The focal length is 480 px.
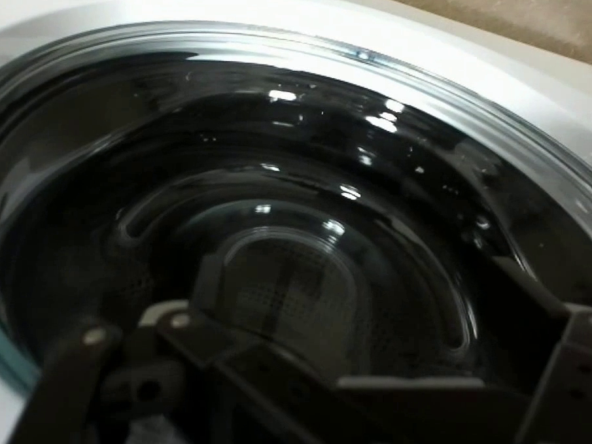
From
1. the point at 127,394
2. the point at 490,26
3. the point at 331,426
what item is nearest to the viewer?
the point at 331,426

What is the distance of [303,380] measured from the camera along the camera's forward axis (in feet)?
0.295

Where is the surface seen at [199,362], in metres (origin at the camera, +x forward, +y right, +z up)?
(0.098, -0.020, -0.029)

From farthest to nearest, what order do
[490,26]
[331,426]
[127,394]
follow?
[490,26] > [127,394] > [331,426]

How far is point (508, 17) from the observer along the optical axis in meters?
0.778

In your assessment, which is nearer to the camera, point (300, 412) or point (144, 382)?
point (300, 412)

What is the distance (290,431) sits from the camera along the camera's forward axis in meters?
0.078

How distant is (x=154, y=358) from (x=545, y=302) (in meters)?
0.102

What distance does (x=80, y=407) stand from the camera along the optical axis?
8.4cm

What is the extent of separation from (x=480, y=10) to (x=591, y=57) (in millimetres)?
188

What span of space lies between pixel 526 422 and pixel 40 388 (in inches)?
3.39

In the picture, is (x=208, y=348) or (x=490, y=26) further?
(x=490, y=26)

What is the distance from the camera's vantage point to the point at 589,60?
79.1 cm

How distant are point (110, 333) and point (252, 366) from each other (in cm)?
3.7

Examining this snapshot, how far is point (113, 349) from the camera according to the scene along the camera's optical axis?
102 millimetres

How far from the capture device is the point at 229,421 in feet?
0.309

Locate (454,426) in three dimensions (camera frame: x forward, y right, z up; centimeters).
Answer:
(8.9, 2.8, -3.7)

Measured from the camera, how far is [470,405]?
0.095 metres

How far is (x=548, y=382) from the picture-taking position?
0.093 m

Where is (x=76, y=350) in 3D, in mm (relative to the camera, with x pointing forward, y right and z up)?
(100, -47, -28)

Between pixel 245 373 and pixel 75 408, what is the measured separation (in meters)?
0.031

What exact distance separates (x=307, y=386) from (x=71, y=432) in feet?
0.136

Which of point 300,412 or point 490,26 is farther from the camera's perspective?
point 490,26
